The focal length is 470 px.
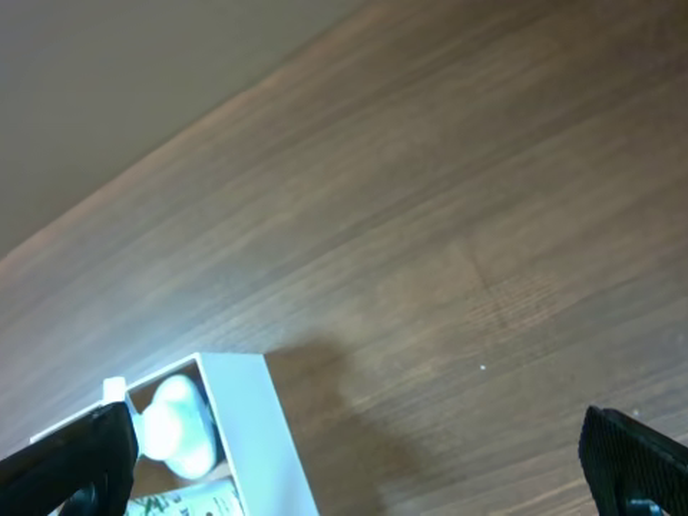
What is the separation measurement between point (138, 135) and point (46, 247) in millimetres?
197

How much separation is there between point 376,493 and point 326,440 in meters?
0.063

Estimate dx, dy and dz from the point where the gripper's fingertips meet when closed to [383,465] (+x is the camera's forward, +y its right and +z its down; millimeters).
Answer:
(311, 30, 147)

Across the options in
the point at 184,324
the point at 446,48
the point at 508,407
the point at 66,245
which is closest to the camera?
the point at 508,407

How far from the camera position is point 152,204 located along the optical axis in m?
0.560

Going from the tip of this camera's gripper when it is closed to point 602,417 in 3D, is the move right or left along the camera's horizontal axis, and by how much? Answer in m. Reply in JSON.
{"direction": "right", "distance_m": 0.046}

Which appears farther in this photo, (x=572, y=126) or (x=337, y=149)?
(x=337, y=149)

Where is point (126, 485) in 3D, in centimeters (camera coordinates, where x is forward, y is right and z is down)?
(9.2, -4.2, 4.4)

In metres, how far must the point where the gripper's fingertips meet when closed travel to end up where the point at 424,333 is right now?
0.331

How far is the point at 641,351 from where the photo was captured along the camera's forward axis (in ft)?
1.160

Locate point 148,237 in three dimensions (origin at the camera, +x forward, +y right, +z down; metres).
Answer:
(0.551, -0.226, -0.024)

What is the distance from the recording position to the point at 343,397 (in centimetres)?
43.1

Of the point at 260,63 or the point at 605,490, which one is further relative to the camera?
the point at 260,63

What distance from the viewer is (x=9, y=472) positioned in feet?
0.214

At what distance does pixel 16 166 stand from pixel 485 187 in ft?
1.618

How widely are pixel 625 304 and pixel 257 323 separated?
1.107 feet

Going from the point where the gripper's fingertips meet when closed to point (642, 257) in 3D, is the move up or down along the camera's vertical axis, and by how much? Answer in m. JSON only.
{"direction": "up", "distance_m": 0.035}

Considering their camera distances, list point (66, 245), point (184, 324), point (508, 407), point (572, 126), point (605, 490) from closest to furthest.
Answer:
point (605, 490) → point (508, 407) → point (572, 126) → point (184, 324) → point (66, 245)

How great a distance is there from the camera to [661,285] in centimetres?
35.8

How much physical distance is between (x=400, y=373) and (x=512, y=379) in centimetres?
9.7

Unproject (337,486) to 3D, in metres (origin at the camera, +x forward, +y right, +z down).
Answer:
(0.416, -0.005, 0.204)

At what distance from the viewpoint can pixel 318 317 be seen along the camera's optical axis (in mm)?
456

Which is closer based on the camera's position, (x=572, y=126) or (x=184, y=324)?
(x=572, y=126)

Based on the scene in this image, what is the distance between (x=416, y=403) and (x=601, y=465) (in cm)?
33.1

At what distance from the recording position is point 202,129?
21.93 inches

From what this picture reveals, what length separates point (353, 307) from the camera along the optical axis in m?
0.446

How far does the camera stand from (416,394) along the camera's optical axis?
40.8 cm
